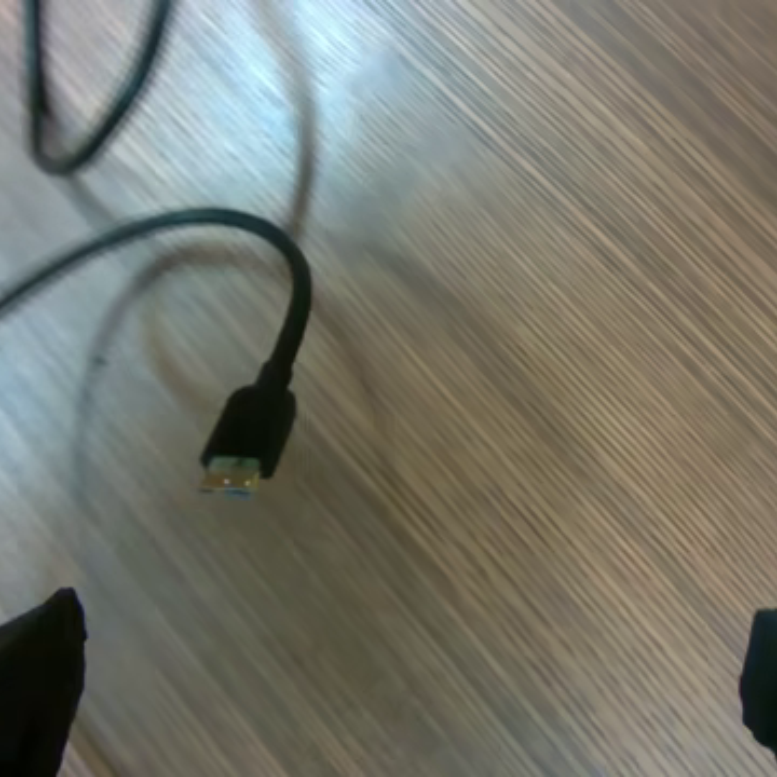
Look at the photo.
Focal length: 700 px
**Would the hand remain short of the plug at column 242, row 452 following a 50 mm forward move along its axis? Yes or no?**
yes

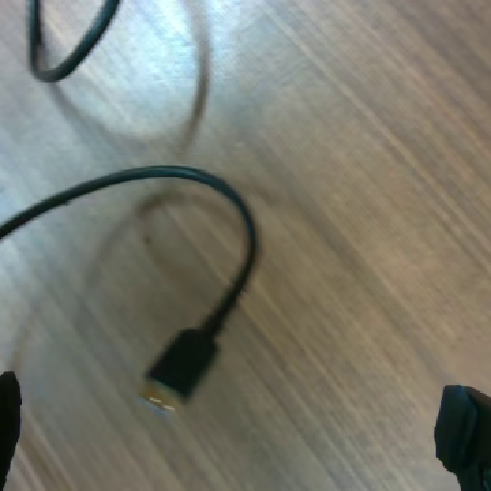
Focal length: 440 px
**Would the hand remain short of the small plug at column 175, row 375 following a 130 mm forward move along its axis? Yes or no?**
no

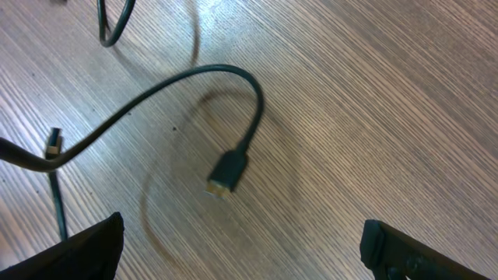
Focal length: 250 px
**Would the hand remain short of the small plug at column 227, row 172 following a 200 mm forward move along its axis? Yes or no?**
no

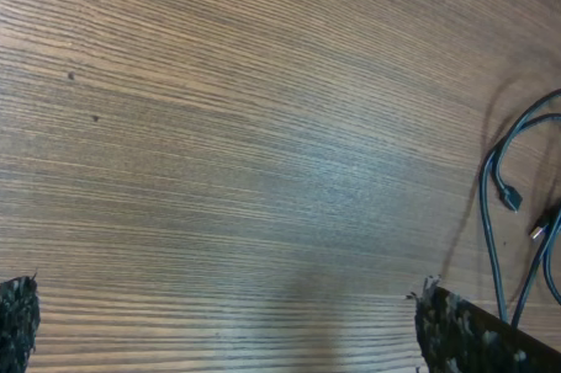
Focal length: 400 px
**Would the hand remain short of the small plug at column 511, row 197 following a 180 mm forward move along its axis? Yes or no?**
yes

